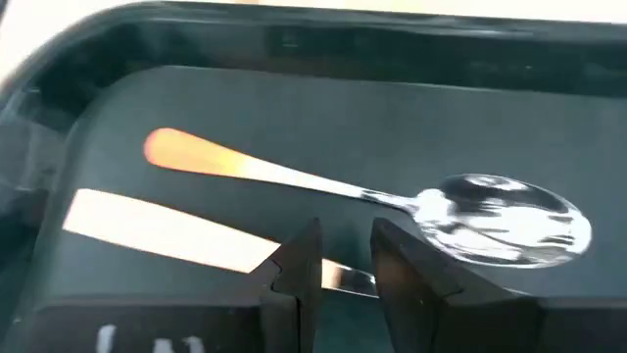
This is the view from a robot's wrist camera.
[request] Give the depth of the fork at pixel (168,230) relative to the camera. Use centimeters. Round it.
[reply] It's roughly 14 centimeters from the lens.
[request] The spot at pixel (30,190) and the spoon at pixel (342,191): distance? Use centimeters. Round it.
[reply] Somewhere around 14 centimeters.
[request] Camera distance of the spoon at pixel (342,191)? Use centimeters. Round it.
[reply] Around 14 centimeters.
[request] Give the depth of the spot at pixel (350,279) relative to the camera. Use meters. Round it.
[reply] Roughly 0.13 meters from the viewpoint.
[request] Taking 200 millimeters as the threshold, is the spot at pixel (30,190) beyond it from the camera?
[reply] nope
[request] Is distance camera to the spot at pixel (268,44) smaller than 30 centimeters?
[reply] yep
